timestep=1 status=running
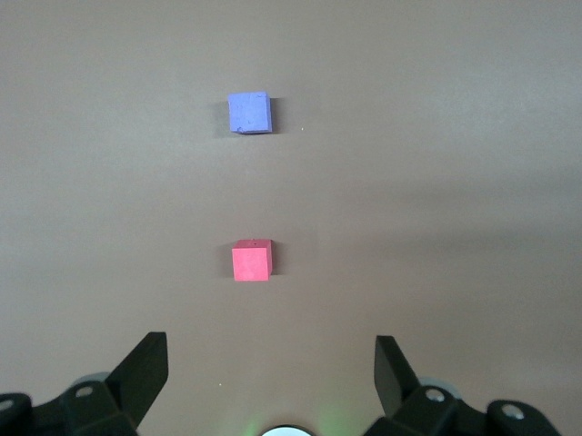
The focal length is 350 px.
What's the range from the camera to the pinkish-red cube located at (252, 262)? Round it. The distance from the camera to the pinkish-red cube located at (252, 262) is 0.60 m.
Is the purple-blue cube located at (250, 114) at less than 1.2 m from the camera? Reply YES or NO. YES
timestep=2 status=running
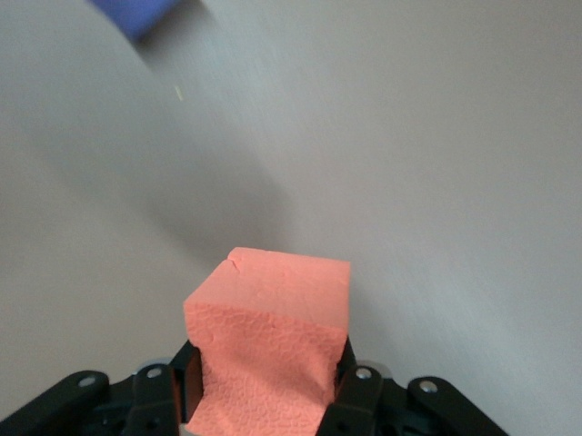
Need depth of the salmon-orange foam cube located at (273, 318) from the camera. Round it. The camera's distance to the salmon-orange foam cube located at (273, 318) comes out to 0.13 m.
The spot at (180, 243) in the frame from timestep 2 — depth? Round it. The spot at (180, 243) in the frame from timestep 2 is at a depth of 0.27 m.
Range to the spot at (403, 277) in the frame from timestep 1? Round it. The spot at (403, 277) in the frame from timestep 1 appears at a camera distance of 0.65 m.
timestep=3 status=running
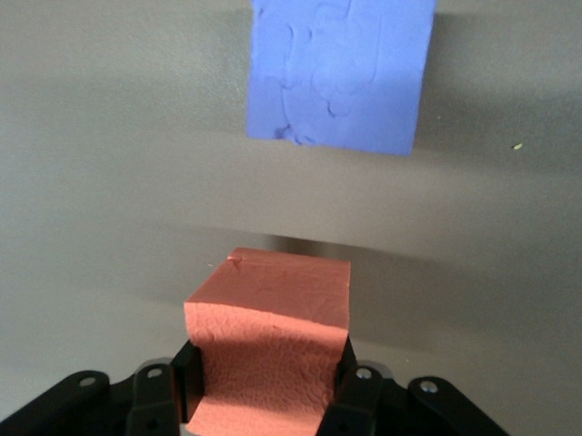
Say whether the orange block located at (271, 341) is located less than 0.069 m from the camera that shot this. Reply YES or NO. NO
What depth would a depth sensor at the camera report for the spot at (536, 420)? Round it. In this image, the depth of the spot at (536, 420) is roughly 0.21 m.
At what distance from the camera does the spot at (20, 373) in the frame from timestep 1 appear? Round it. The distance between the lens and the spot at (20, 373) in the frame from timestep 1 is 0.73 m.
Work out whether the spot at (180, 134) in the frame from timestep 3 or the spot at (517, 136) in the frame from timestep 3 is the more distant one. Between the spot at (180, 134) in the frame from timestep 3 and the spot at (517, 136) in the frame from timestep 3, the one lying at greater depth is the spot at (180, 134) in the frame from timestep 3.
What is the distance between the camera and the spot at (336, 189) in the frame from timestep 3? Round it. The distance from the camera to the spot at (336, 189) in the frame from timestep 3 is 0.19 m.
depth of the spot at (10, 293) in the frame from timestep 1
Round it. From the lens, the spot at (10, 293) in the frame from timestep 1 is about 0.70 m away.
